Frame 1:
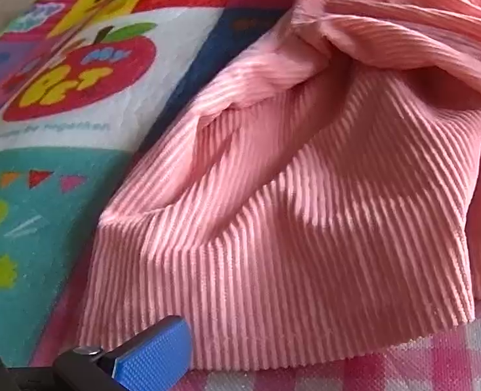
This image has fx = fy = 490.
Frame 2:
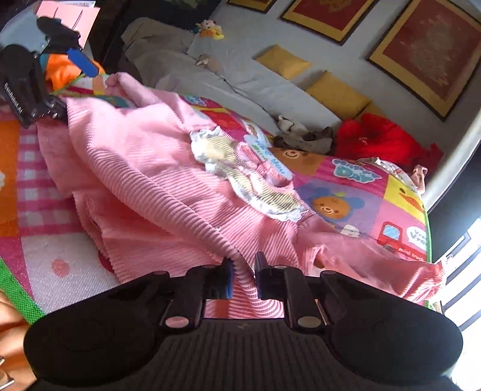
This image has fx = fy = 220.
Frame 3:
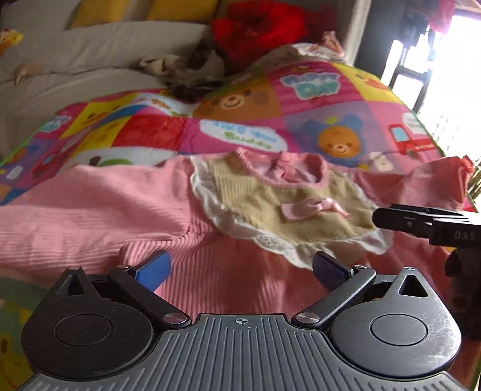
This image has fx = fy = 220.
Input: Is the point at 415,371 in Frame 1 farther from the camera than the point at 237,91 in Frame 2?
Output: no
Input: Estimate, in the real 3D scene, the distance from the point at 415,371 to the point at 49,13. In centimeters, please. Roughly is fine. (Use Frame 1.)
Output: 80 centimetres
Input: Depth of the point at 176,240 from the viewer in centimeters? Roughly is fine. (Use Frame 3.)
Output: 16 centimetres
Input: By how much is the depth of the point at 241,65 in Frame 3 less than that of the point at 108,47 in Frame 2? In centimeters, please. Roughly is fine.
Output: 71 centimetres
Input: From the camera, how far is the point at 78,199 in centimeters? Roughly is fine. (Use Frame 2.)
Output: 15 centimetres
